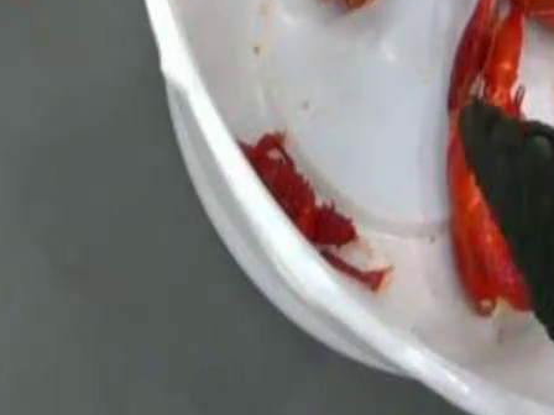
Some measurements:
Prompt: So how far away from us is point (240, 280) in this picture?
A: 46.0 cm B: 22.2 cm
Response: B

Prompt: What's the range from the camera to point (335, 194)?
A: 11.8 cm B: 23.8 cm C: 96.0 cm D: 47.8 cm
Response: B

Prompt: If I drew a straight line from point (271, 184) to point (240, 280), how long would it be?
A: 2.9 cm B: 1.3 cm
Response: A

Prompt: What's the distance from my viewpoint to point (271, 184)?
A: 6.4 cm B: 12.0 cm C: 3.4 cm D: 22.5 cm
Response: D

